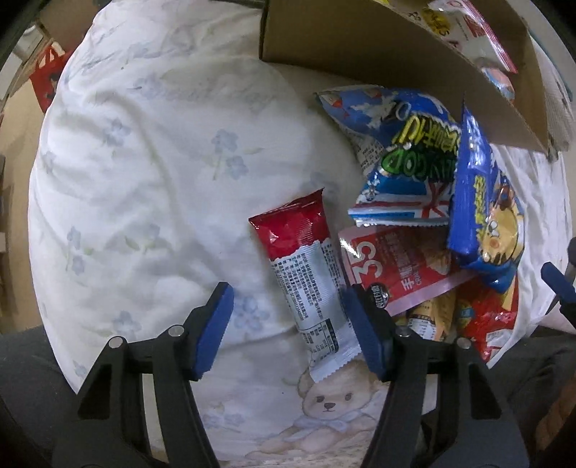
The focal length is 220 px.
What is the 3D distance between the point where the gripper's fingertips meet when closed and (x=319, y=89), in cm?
13.4

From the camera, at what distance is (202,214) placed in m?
0.114

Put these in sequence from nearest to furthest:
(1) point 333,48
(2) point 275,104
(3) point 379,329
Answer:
(3) point 379,329, (1) point 333,48, (2) point 275,104

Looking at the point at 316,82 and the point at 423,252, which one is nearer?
the point at 423,252

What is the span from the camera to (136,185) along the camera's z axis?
10.7 centimetres

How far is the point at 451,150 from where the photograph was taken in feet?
0.256

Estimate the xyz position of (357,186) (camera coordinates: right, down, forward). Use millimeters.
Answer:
(42, -28, 132)

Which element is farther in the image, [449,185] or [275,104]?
[275,104]

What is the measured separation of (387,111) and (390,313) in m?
0.104

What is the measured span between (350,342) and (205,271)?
0.090 m

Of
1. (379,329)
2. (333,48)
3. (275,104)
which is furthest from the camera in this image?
(275,104)

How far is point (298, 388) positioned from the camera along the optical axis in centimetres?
11.6

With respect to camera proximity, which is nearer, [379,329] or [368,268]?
[379,329]

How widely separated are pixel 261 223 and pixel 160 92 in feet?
0.374

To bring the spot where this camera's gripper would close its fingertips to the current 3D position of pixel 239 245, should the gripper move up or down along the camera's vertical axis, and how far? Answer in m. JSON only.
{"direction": "up", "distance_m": 0.027}

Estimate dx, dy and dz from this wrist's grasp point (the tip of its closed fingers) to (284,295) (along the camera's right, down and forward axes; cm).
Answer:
(-0.2, -0.1, -1.9)

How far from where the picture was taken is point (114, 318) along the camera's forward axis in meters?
0.098

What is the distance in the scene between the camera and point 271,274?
0.119 m

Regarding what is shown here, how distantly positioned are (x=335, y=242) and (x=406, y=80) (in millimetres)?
127

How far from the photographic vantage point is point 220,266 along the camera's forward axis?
11.4 cm

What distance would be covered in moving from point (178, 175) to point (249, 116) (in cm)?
5.5

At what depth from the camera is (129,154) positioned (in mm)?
106

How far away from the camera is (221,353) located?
0.109m

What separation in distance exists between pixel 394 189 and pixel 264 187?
69 mm

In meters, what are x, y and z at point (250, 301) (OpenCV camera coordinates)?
(-0.021, 0.038, 0.116)

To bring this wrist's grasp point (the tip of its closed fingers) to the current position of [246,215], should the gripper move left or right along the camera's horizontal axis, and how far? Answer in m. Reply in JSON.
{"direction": "left", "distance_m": 0.023}

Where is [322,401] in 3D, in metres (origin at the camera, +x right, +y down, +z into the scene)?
(0.023, 0.117, 0.118)
